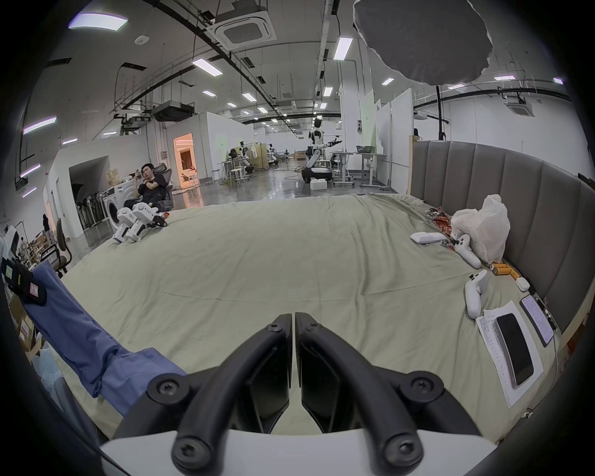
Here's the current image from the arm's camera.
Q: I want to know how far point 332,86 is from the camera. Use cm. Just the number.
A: 482.1
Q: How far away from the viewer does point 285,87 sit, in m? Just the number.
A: 5.362
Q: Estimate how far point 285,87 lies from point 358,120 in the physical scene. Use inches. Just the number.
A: 134.6
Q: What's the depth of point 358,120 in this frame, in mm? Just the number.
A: 4586
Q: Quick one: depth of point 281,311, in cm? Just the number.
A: 30.1
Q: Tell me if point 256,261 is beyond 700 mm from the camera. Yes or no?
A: no
